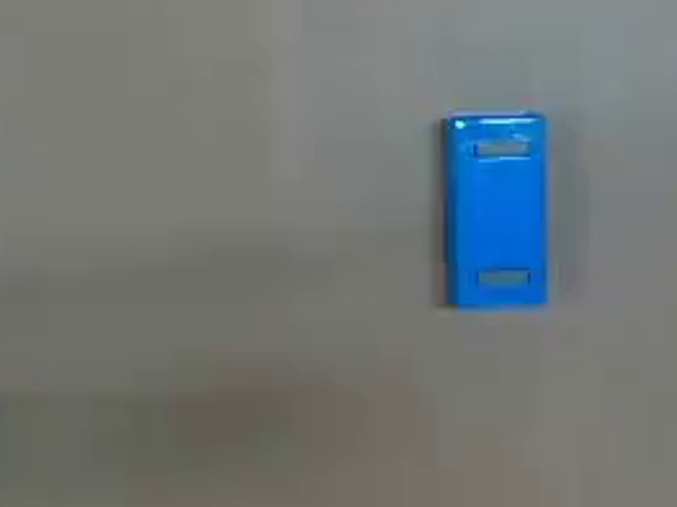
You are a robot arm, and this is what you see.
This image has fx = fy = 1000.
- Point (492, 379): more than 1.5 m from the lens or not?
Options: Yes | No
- No
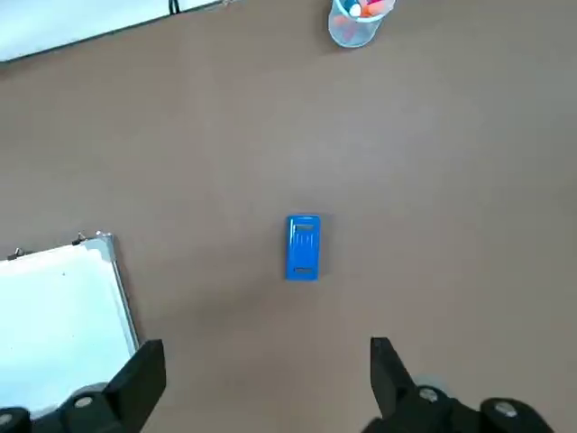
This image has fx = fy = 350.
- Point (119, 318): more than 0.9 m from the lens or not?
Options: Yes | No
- No
